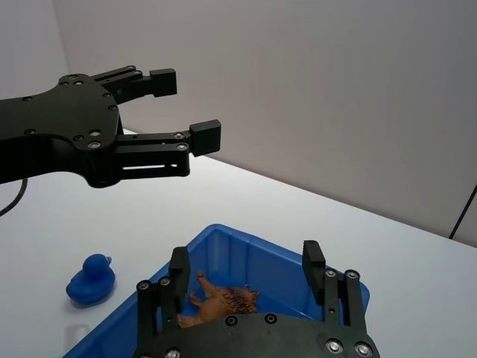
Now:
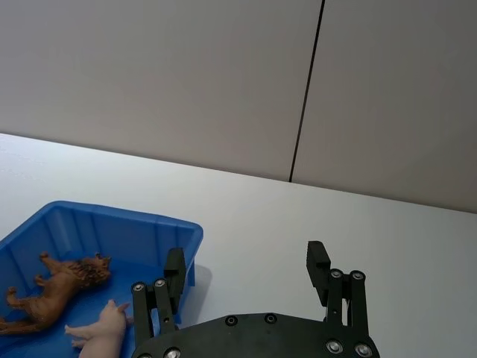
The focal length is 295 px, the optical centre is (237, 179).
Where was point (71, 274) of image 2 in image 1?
[224, 303]
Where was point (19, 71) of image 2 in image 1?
[186, 91]
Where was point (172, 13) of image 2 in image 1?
[344, 44]
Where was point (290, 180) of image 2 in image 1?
[451, 237]
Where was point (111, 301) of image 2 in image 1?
hidden
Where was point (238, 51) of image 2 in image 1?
[416, 86]
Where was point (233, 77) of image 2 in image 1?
[402, 114]
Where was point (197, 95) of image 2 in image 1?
[353, 128]
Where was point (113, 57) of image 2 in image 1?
[272, 84]
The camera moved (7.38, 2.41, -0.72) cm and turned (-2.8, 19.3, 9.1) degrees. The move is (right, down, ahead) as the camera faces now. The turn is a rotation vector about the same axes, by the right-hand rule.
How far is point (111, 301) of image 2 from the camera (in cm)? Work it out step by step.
In image 1: hidden, so can't triangulate
Depth ≈ 28.1 cm
